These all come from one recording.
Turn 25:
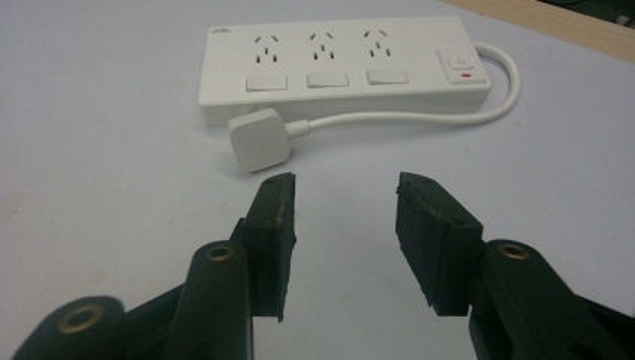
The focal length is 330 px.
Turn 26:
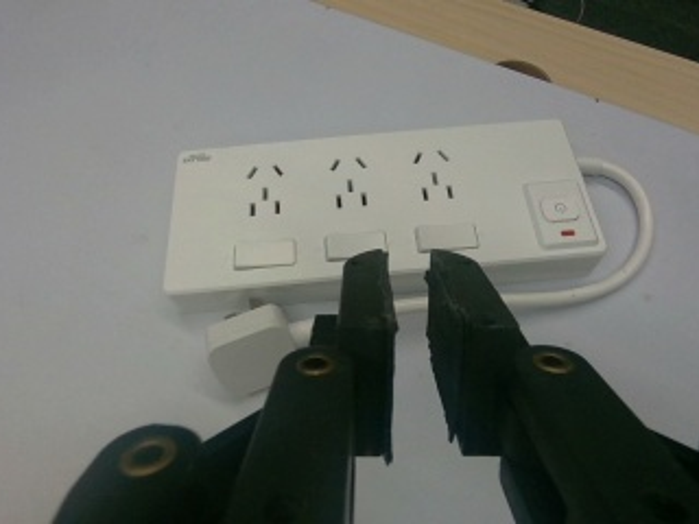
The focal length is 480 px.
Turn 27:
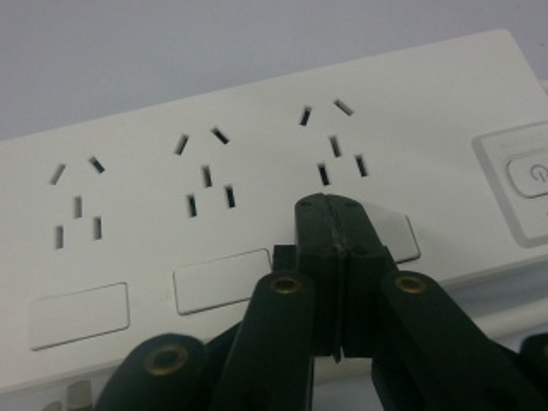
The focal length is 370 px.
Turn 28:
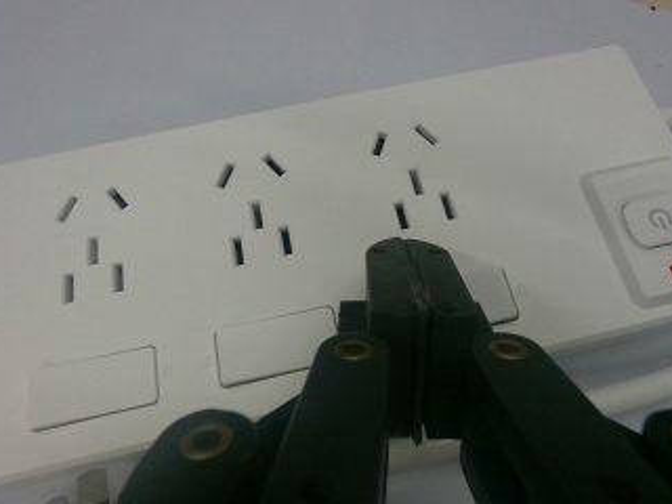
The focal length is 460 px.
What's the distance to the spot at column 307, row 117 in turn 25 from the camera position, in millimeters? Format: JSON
{"answer_mm": 243}
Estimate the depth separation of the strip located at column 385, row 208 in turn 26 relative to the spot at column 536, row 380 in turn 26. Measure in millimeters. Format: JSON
{"answer_mm": 172}
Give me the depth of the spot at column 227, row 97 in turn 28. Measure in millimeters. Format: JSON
{"answer_mm": 171}
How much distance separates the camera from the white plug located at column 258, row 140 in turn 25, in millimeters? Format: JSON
{"answer_mm": 209}
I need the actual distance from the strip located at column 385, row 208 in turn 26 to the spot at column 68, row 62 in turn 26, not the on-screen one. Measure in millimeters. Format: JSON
{"answer_mm": 264}
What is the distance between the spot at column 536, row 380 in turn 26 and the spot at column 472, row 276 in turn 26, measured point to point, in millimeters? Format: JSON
{"answer_mm": 31}
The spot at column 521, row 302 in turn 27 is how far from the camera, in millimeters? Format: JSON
{"answer_mm": 121}
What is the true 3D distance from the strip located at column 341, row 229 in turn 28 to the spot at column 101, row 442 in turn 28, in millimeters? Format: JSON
{"answer_mm": 75}
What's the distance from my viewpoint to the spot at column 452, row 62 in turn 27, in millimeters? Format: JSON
{"answer_mm": 130}
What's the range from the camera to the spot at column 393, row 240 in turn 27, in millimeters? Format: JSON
{"answer_mm": 110}
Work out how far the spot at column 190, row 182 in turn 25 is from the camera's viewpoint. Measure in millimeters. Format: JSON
{"answer_mm": 223}
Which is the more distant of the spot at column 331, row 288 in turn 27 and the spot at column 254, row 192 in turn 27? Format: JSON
{"answer": "spot at column 254, row 192 in turn 27"}
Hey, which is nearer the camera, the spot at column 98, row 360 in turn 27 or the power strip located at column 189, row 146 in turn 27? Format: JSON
{"answer": "spot at column 98, row 360 in turn 27"}
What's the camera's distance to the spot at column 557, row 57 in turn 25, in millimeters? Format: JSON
{"answer_mm": 285}
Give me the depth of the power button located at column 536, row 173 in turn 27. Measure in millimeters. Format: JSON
{"answer_mm": 110}
